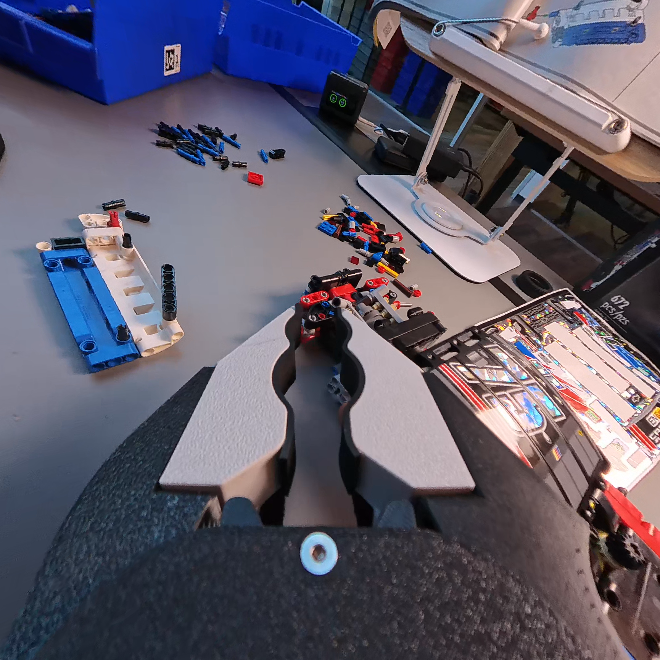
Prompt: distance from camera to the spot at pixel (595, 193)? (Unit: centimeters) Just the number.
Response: 131.7

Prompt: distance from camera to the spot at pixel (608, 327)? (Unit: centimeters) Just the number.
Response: 36.3

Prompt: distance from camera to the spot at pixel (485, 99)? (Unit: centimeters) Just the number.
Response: 333.2

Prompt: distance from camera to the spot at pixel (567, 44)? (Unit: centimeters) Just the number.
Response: 27.9

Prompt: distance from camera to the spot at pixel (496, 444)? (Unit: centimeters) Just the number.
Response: 7.3

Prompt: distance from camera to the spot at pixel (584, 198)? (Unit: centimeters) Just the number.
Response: 135.4

